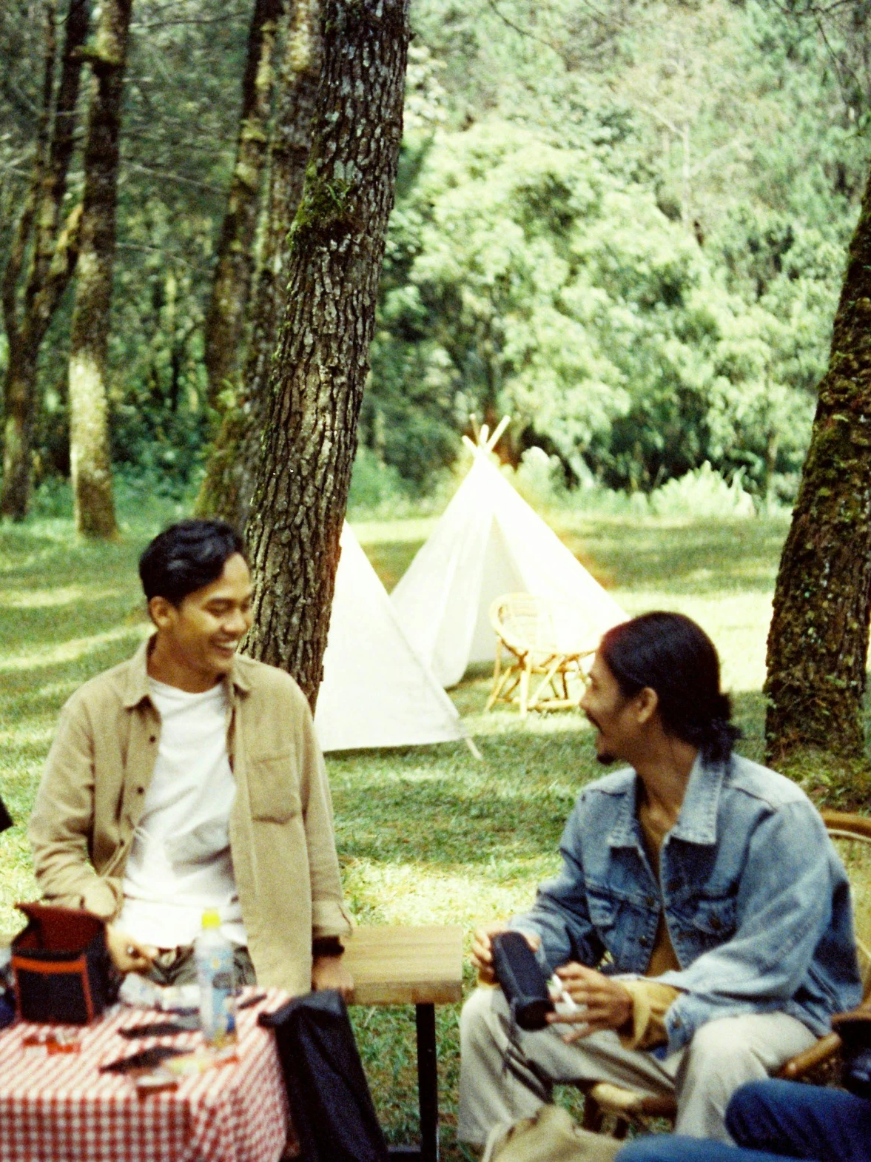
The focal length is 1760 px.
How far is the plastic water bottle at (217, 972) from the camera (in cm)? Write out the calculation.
Edge pixels: (210, 908), (222, 1054)
Real size: about 30.6 cm
Size in the image = sqrt((222 - 210)^2 + (1054 - 908)^2) = 146 px
Distance from the camera = focal length * real size / size in the image = 1760 * 30.6 / 146 = 368.9 cm
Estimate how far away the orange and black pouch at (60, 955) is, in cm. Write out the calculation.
Edge pixels: (60, 906), (60, 1022)
Real size: about 24.7 cm
Size in the image = 1022 - 906 = 116 px
Distance from the camera = focal length * real size / size in the image = 1760 * 24.7 / 116 = 374.8 cm
